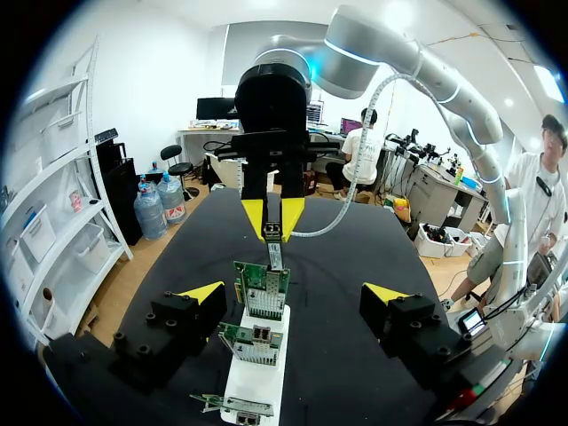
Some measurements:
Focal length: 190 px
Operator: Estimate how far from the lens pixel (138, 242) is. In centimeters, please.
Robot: Pixel (138, 242) sits about 128.0cm away.
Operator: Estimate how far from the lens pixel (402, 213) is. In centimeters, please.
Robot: Pixel (402, 213) sits about 151.3cm away.
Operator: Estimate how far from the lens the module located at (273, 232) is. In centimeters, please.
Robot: The module located at (273, 232) sits about 17.7cm away.
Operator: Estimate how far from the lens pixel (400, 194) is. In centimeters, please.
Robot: Pixel (400, 194) sits about 205.6cm away.
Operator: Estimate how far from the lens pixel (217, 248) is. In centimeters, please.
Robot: Pixel (217, 248) sits about 41.0cm away.
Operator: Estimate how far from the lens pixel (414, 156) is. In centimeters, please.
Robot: Pixel (414, 156) sits about 168.8cm away.
